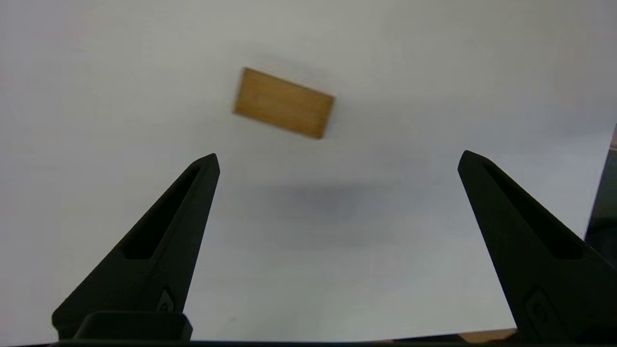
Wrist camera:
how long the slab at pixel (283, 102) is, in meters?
~0.060 m
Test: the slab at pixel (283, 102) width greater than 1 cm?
yep
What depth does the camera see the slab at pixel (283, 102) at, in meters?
~0.204 m
